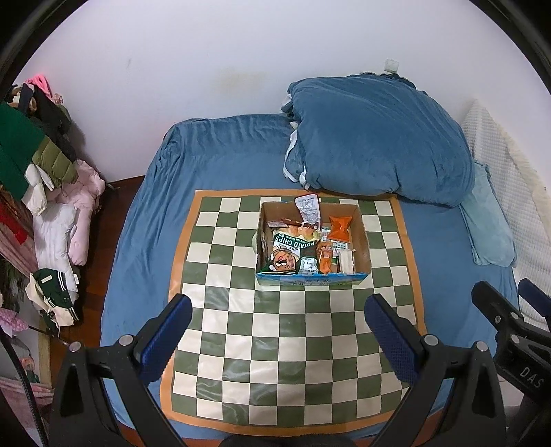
Depth estimate for the bundled blue duvet at pixel column 375, row 141, please. (in m) Return JSON.
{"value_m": 0.636}

what is distance of the cardboard box at pixel column 364, row 237 to the camera
(in m) Return JSON.
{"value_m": 0.631}

Which is the far one, the spot at column 377, row 197 or the checkered mat at pixel column 289, row 340? Return JSON.
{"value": "spot at column 377, row 197"}

